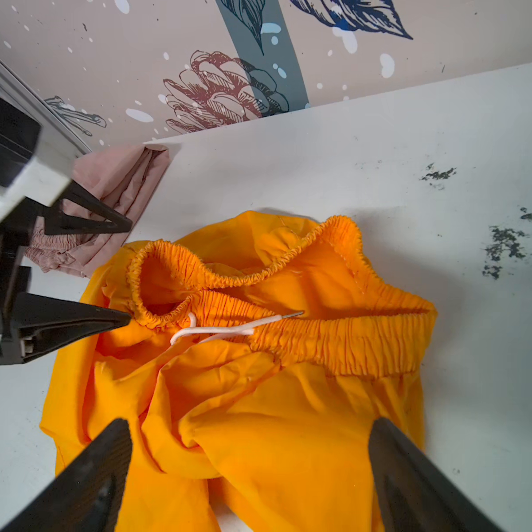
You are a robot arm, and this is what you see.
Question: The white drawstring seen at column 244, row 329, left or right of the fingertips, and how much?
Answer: Should be 2 mm left.

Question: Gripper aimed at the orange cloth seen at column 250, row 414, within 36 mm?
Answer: No.

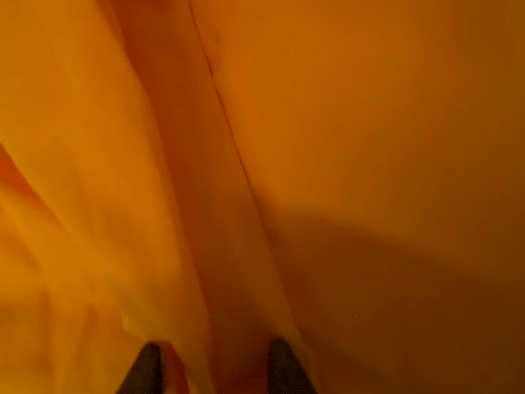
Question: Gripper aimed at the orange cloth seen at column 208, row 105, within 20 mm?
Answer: No.

